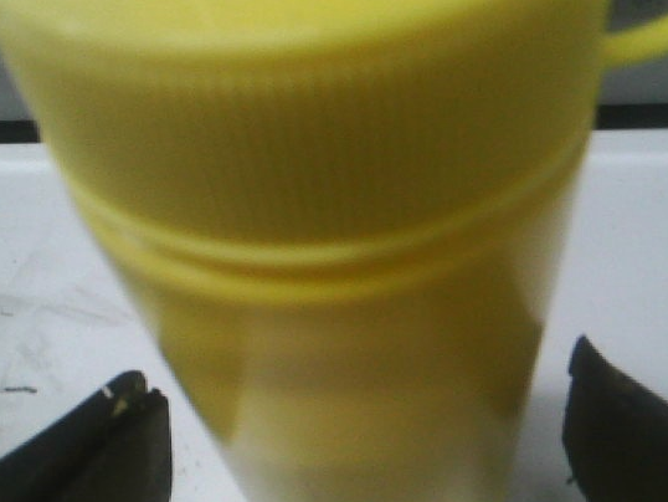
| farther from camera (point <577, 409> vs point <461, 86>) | Point <577, 409>. |
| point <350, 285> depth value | 8 cm. |
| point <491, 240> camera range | 9 cm. |
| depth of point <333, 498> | 11 cm. |
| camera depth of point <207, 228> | 8 cm. |
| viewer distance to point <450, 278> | 9 cm. |
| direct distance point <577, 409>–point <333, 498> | 5 cm. |
